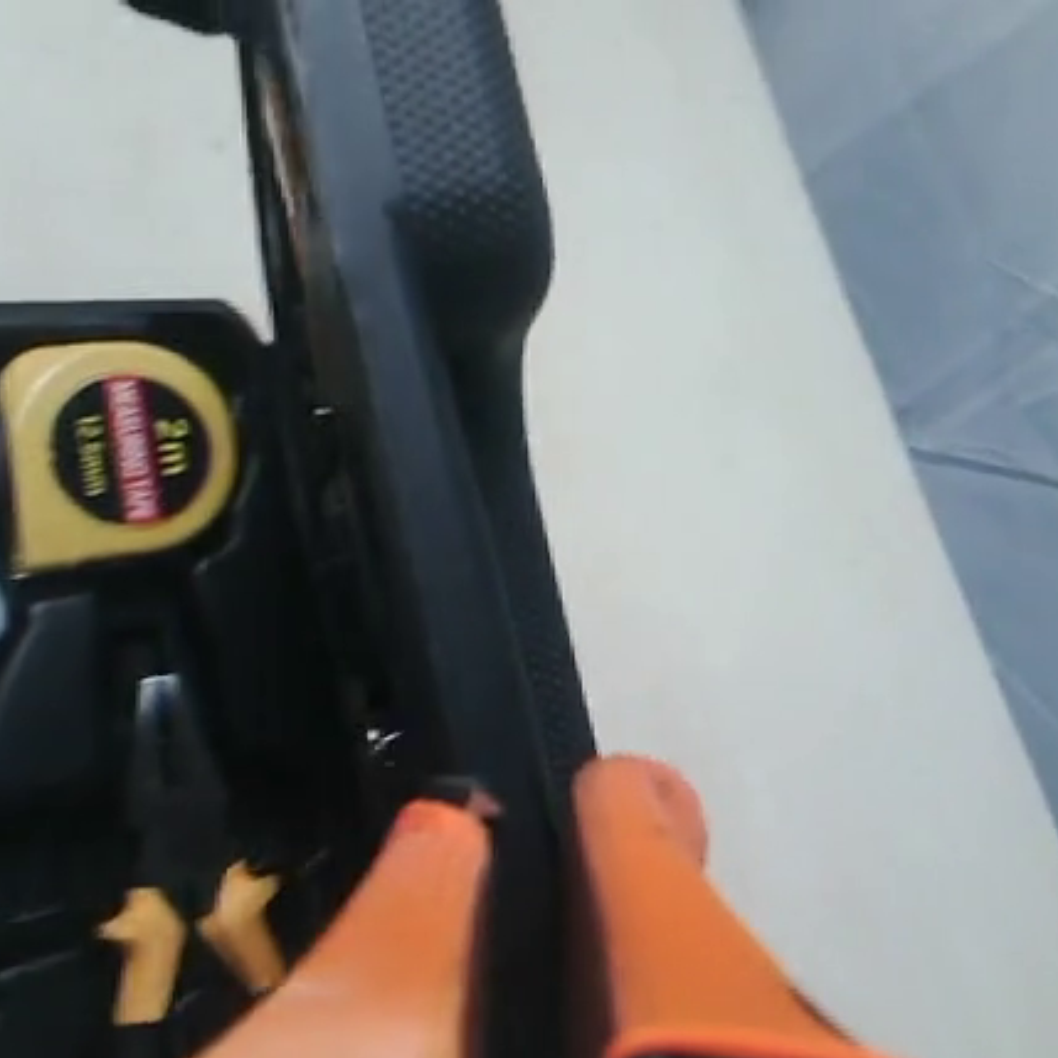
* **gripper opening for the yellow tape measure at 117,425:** 0.050 metres
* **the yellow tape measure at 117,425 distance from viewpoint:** 0.286 metres
